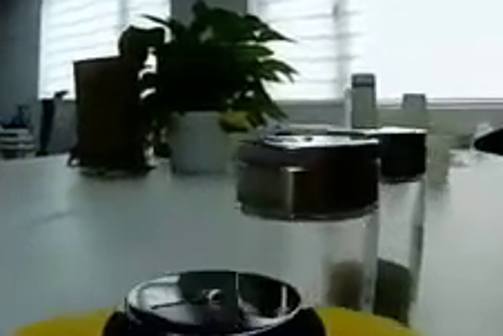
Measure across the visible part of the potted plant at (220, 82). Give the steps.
True size ≈ 30.6 cm
Endpoints: (143, 108), (281, 62)
Size in pixels = sqrt((281 - 143)^2 + (108 - 62)^2) = 145 px
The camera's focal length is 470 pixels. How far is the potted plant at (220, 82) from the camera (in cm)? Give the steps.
Depth = focal length * true size / size in pixels = 470 * 30.6 / 145 = 99.2 cm
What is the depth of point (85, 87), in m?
1.038
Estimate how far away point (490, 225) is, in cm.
45.9
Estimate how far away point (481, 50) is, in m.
2.078
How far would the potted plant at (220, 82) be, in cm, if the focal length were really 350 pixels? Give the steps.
Depth = focal length * true size / size in pixels = 350 * 30.6 / 145 = 73.9 cm
